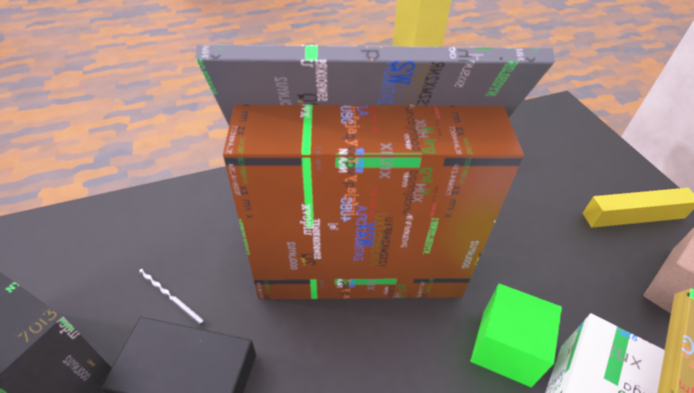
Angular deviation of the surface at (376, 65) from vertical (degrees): 24 degrees
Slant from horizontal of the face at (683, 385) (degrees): 19 degrees
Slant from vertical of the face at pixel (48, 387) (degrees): 0 degrees
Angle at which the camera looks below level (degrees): 48 degrees
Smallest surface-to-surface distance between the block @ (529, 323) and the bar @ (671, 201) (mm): 100 millimetres
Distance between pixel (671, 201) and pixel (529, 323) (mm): 166 millimetres
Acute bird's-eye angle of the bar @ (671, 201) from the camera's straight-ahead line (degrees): 81 degrees
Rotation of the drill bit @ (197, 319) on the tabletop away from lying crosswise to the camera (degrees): 37 degrees
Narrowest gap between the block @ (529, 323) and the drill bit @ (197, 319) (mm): 153 millimetres
